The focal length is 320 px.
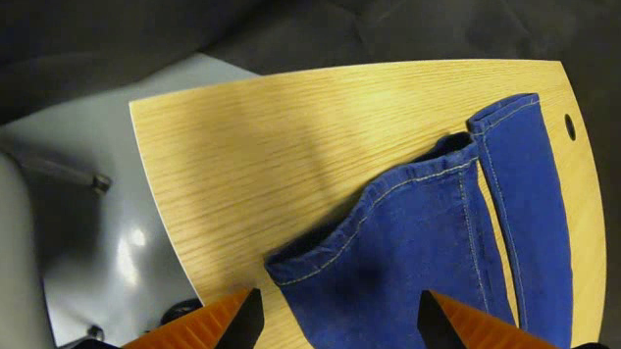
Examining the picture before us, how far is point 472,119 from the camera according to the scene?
24.8 cm

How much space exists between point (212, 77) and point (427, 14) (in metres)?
0.718

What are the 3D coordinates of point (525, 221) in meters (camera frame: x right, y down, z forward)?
(0.227, 0.059, 0.274)

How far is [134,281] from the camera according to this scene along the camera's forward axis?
770 mm

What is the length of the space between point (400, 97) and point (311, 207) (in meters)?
0.112

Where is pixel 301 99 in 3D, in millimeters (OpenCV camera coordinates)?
(-5, -48, 171)

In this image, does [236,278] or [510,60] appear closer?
[236,278]

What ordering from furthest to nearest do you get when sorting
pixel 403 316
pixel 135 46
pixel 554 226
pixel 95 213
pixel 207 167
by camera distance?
pixel 95 213
pixel 135 46
pixel 554 226
pixel 403 316
pixel 207 167

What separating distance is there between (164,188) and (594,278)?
2.568 feet

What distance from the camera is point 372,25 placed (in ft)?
2.566

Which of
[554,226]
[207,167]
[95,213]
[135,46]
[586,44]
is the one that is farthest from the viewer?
[95,213]

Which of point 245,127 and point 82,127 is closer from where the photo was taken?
point 245,127

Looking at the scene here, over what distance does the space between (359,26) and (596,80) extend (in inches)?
25.98

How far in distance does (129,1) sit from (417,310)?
0.593 metres

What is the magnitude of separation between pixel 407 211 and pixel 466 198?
6.0 cm

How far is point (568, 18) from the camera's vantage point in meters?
0.414

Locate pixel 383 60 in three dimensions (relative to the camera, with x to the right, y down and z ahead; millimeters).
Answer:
(209, -384, 851)

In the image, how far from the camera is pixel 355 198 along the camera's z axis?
180 millimetres

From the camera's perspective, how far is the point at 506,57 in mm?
599

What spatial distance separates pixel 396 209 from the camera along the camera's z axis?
0.189 meters

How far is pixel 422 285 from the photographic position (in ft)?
0.622

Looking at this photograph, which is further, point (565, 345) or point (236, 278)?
point (565, 345)

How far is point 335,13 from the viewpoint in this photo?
0.789 metres
